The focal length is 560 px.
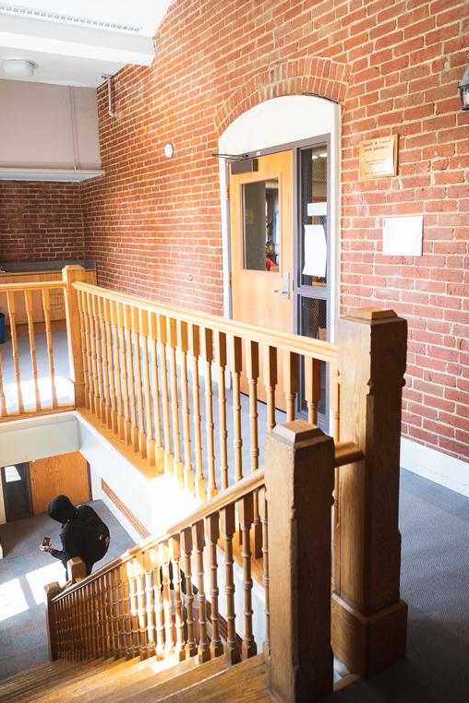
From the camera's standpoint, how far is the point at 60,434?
460 centimetres

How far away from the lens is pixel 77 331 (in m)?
4.57

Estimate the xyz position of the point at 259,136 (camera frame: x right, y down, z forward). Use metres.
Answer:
(0.20, -1.69, 4.29)

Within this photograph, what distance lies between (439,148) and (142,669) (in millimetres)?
3043

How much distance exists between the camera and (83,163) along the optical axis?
23.8ft

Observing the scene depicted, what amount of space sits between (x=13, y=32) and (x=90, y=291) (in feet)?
8.97

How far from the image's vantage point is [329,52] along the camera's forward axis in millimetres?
3368

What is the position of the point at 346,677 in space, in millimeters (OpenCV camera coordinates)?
(341, 990, 1733)

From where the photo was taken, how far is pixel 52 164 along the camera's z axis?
715cm

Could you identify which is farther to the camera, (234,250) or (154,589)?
(234,250)

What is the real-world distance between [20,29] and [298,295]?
140 inches

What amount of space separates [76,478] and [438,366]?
7435 millimetres

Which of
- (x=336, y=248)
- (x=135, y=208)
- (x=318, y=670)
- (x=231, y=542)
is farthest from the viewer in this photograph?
(x=135, y=208)

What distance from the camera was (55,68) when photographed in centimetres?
654

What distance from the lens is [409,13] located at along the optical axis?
2.80 metres

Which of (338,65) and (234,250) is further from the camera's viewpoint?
(234,250)

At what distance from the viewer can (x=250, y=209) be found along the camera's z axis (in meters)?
4.53

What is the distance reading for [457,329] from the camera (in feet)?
9.32

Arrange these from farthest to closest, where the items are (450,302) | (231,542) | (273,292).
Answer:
(273,292) → (450,302) → (231,542)

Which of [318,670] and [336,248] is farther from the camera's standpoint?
[336,248]

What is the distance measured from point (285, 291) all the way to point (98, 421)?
175cm

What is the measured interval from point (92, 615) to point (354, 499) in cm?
281

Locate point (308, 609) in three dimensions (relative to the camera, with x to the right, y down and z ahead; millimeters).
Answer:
(208, 720, 1586)
